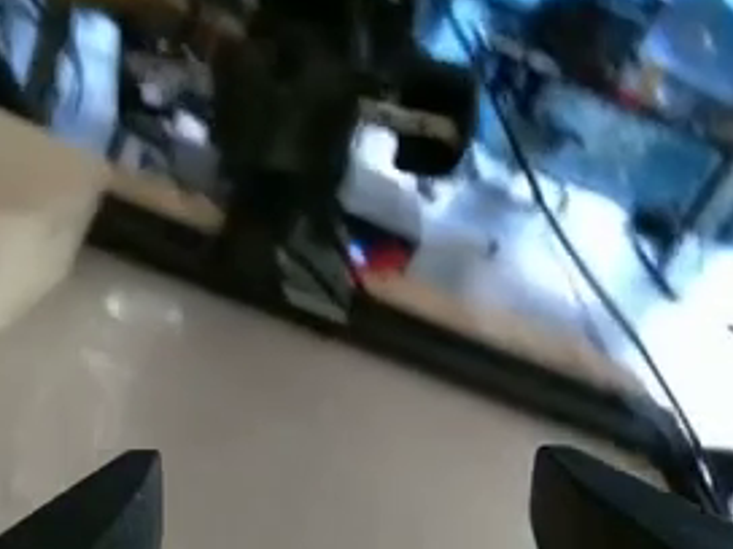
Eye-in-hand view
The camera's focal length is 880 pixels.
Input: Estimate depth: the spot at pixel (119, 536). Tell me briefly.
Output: The spot at pixel (119, 536) lies at roughly 7.8 cm from the camera.
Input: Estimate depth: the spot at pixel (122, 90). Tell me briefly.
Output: The spot at pixel (122, 90) lies at roughly 45.6 cm from the camera.
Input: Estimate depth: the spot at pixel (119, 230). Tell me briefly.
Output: The spot at pixel (119, 230) lies at roughly 63.0 cm from the camera.
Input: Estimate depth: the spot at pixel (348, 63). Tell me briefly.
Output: The spot at pixel (348, 63) lies at roughly 43.9 cm from the camera.
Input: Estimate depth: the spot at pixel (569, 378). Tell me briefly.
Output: The spot at pixel (569, 378) lies at roughly 73.5 cm from the camera.
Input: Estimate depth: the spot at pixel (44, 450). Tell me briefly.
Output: The spot at pixel (44, 450) lies at roughly 41.3 cm from the camera.
